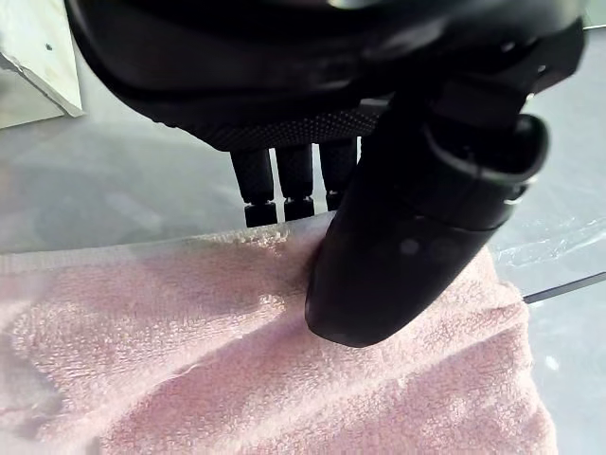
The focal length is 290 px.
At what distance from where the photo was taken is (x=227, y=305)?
10.6cm

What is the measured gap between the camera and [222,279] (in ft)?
0.353

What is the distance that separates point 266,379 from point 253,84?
4.02 inches

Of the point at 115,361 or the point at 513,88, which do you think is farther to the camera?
the point at 115,361

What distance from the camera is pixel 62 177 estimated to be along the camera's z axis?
0.200 m

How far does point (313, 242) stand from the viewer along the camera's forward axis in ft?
0.368

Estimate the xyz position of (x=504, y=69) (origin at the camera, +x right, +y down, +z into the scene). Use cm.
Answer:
(2.9, -2.6, 4.4)

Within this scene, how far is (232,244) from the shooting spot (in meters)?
0.113

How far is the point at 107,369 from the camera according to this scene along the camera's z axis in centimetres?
10.3

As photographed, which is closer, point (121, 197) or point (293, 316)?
point (293, 316)

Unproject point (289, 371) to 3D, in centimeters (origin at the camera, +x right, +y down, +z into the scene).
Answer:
(-1.1, 5.2, 11.2)

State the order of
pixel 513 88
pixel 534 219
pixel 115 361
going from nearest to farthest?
1. pixel 513 88
2. pixel 115 361
3. pixel 534 219

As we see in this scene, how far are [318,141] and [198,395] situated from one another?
9.9 centimetres

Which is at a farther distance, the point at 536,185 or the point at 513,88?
the point at 536,185

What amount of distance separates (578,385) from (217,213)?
1.003 feet

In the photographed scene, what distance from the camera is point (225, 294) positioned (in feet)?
0.349

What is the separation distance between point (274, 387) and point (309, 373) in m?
0.014

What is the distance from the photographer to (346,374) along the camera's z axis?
119 millimetres

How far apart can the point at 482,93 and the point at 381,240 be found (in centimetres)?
3.2

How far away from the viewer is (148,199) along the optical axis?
0.677 ft

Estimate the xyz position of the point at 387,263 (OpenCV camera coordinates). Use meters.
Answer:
(0.016, 0.006, 0.066)

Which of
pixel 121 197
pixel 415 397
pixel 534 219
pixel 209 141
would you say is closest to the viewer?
pixel 209 141

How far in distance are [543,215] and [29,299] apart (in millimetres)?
330
